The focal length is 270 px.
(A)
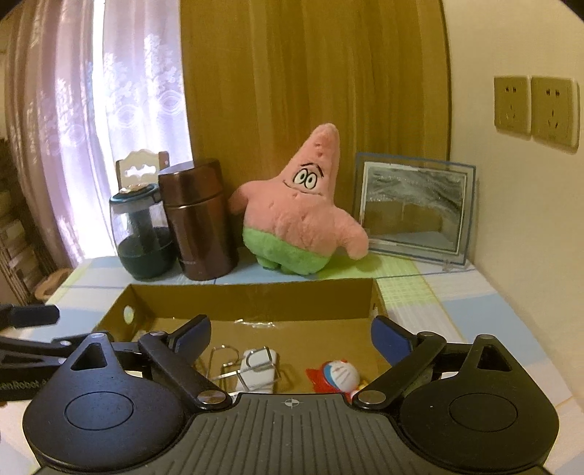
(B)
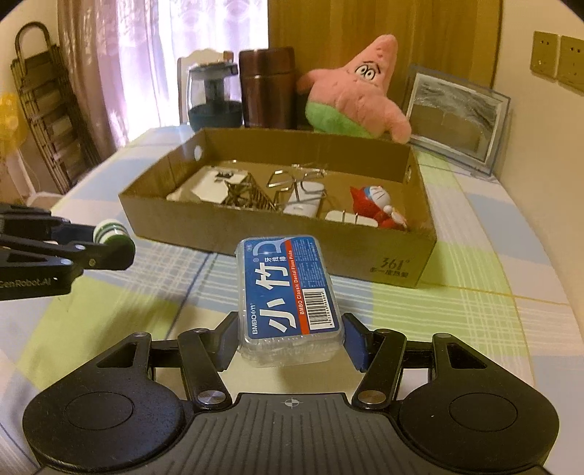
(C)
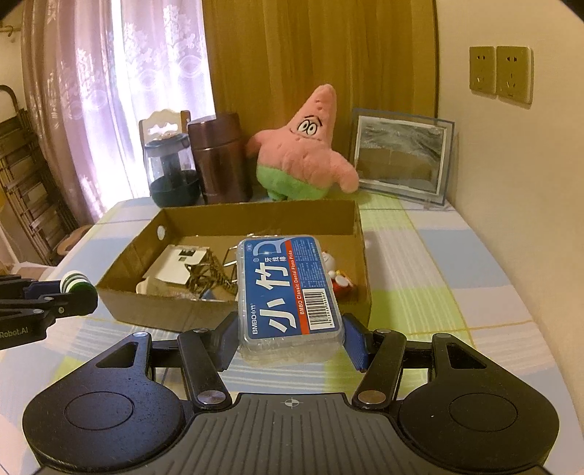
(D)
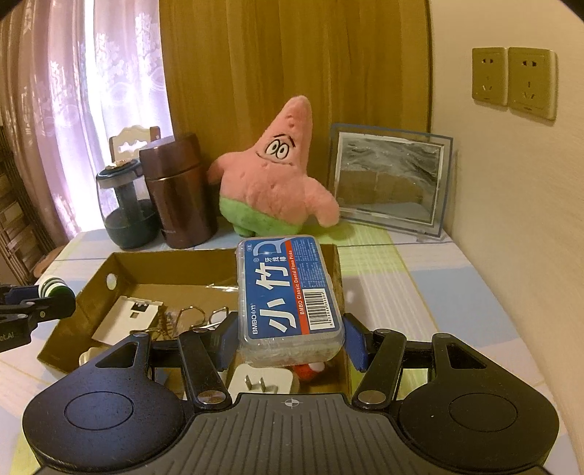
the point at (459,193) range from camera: 16 inches
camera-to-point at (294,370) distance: 9 inches
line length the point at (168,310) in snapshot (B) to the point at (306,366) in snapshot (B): 5 inches
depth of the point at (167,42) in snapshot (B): 42 inches
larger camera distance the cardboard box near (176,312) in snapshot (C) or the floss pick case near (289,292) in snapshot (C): the cardboard box
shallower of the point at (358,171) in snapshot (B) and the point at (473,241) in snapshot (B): the point at (473,241) in snapshot (B)
